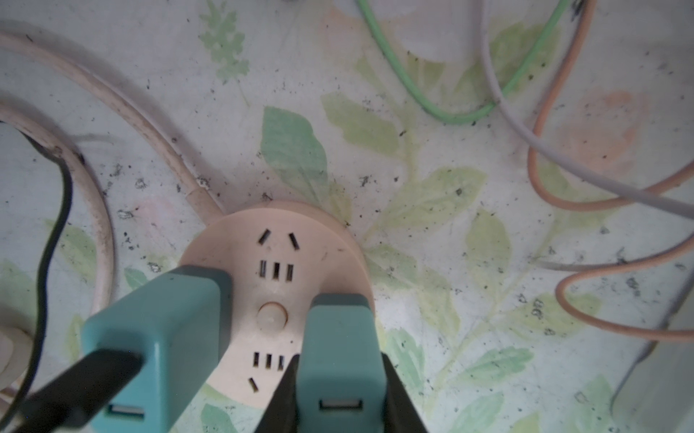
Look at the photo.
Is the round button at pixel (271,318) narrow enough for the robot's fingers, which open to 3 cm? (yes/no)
yes

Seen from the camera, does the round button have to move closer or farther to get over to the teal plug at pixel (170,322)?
closer

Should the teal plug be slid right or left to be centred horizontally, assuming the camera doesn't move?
right

